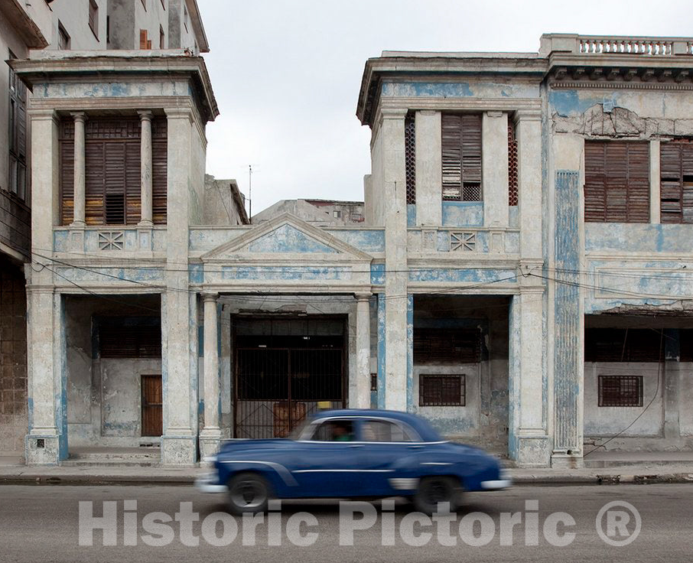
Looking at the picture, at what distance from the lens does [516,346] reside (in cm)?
1677

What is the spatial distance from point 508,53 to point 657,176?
431 centimetres

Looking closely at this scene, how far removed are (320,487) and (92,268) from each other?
8.86 m

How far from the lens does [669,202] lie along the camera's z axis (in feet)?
55.9

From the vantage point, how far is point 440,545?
8.88m

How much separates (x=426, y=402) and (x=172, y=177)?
321 inches

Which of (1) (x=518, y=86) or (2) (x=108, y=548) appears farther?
(1) (x=518, y=86)

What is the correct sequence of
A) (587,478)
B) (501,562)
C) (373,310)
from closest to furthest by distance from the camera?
1. (501,562)
2. (587,478)
3. (373,310)

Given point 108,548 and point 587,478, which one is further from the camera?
point 587,478

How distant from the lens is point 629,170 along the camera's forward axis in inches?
669

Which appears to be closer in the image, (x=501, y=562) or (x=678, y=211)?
(x=501, y=562)

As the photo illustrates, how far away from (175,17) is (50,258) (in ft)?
78.3

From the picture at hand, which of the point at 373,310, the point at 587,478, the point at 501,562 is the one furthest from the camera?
the point at 373,310

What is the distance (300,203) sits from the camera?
1189 inches

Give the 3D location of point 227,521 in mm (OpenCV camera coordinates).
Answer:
(-1573, 3173, 10191)

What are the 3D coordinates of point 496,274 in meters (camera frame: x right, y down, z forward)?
(3.31, -0.16, 16.84)

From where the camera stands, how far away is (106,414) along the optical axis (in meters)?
19.1

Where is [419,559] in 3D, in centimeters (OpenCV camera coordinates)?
(79, 300, 830)

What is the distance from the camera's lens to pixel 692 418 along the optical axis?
62.9 ft

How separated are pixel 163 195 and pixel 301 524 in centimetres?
957

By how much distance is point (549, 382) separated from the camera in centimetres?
1660

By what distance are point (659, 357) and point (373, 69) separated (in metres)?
10.2

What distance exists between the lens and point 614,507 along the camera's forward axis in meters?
11.5
